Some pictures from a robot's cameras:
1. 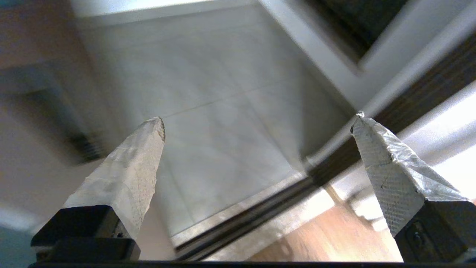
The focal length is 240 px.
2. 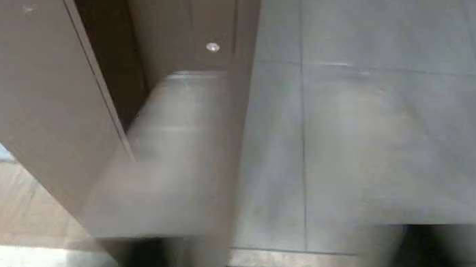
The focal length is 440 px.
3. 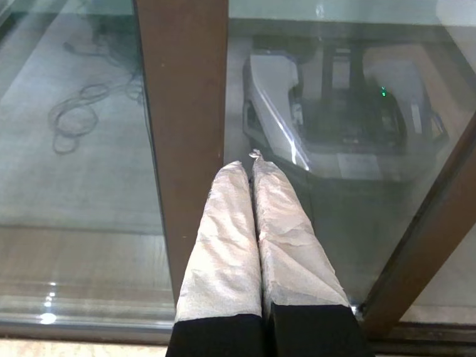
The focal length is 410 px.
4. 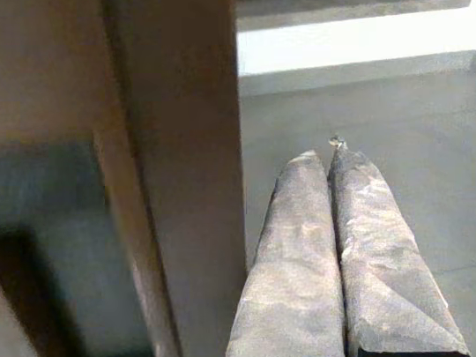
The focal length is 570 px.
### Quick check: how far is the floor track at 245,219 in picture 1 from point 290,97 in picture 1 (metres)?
My estimate is 0.86 m.

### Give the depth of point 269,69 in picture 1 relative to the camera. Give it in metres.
It's roughly 1.67 m from the lens.

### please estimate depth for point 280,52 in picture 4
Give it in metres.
Close to 1.76 m.

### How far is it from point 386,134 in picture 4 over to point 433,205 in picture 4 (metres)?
Roughly 0.29 m.

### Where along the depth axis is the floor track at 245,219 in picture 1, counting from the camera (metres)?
I'd estimate 1.14 m.

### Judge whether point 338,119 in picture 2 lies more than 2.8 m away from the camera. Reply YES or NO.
NO

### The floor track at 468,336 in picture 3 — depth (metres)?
Roughly 0.98 m.

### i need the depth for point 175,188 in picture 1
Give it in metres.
It's about 1.15 m away.

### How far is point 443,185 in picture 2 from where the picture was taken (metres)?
Approximately 1.27 m.

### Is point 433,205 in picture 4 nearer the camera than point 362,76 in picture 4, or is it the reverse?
Point 433,205 in picture 4 is closest.

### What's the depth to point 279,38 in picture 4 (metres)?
Around 1.73 m.

